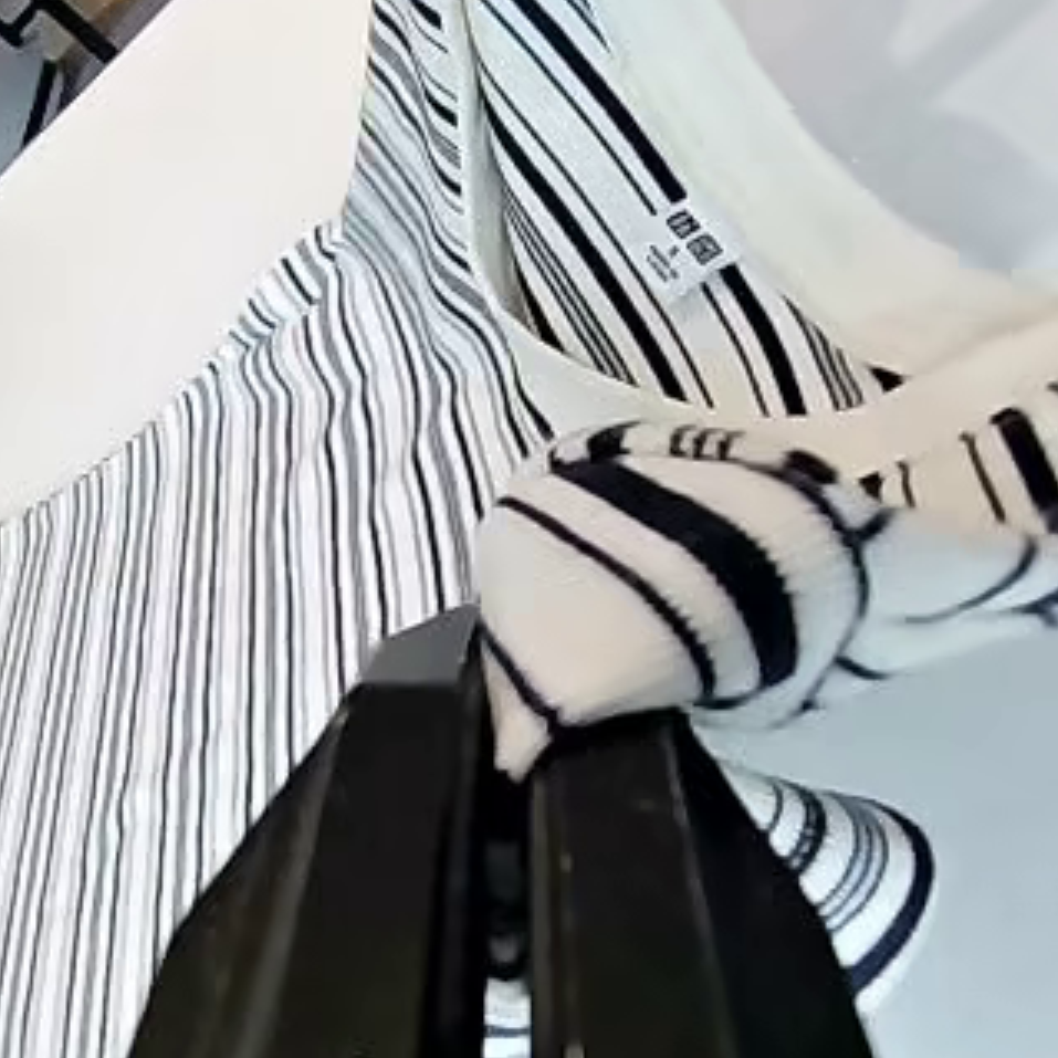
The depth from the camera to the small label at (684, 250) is 174 millimetres.
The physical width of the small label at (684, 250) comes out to 15 millimetres.
